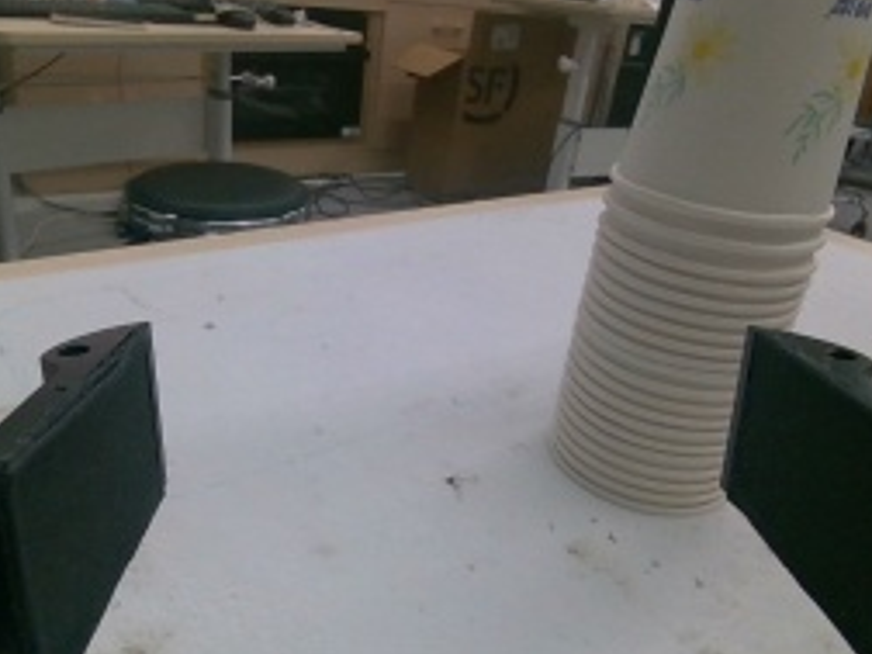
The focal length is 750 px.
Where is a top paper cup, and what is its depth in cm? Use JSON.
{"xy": [745, 112], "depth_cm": 21.5}
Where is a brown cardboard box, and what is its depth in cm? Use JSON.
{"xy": [493, 91], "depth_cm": 258.4}
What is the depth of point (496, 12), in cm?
244.5
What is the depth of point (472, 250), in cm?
49.8
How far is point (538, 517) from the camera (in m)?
0.266
